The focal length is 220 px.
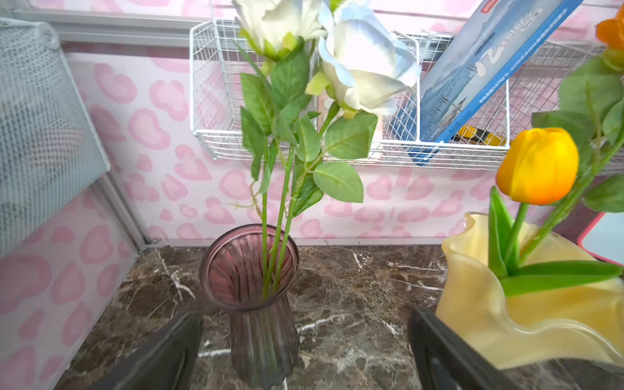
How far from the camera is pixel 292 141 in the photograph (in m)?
0.18

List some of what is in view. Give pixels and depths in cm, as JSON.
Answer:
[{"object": "purple vase", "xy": [250, 304], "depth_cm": 19.1}]

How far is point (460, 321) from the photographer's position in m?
0.24

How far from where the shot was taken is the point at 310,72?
0.18m

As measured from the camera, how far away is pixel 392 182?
0.47 m

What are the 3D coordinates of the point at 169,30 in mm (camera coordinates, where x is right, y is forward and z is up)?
(-181, 293, 206)

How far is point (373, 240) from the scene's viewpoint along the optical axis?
0.53 metres

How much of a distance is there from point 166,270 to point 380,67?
20.08 inches

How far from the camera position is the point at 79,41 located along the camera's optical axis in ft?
0.96

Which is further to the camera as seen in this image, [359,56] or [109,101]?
[109,101]

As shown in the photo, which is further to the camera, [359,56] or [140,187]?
[140,187]

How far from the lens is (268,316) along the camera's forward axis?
23.2cm

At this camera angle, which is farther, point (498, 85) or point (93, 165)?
point (93, 165)

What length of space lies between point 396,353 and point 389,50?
15.60 inches

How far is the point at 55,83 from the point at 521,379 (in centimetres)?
72.4

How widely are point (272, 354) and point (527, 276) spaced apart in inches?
10.65

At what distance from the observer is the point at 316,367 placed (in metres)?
0.33

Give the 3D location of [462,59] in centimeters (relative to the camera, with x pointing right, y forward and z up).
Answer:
(19.1, 26.3, 15.2)
